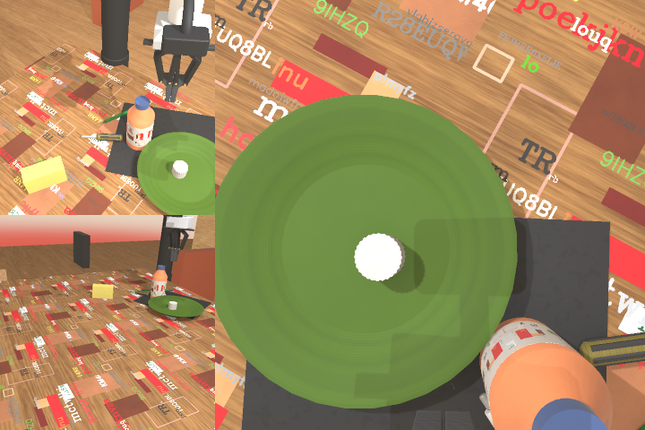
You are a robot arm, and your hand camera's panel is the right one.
the camera and the bottle at x=541, y=381 more than 5.3 in apart?

yes

I'm wondering how far the bottle at x=541, y=381 is from the point at x=523, y=329. Measure in inches.

2.8 in

how far apart the cap at x=379, y=256 and the point at x=537, y=324
Measure in inches.

4.4 in

What's the depth to the point at x=321, y=413, in inches?

12.7 in

How far does the camera sit from the screwdriver at x=638, y=347, in inches?

11.7 in

